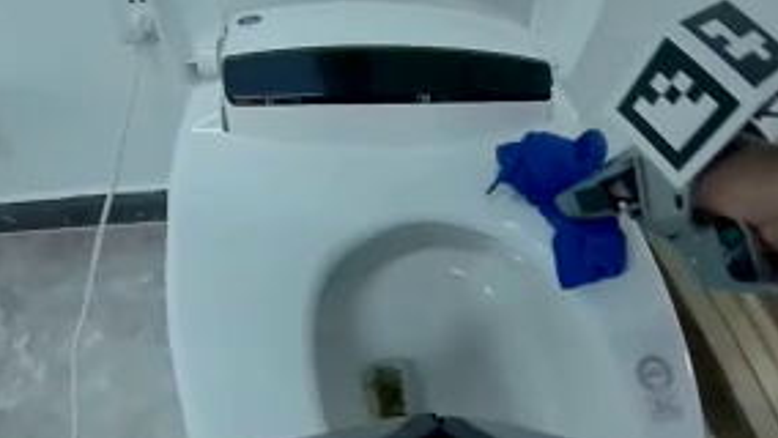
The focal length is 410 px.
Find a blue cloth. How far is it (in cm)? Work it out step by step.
Position in the image: (538, 165)
Edge pixels: (543, 133), (572, 286)
Apparent size = √((572 - 543)² + (286 - 133)²) = 156 px
True size ≈ 12.8 cm
Depth = focal length × true size / apparent size = 410 × 12.8 / 156 = 33.6 cm
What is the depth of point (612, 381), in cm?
27.9
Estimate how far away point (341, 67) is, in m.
0.316
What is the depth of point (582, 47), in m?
0.402
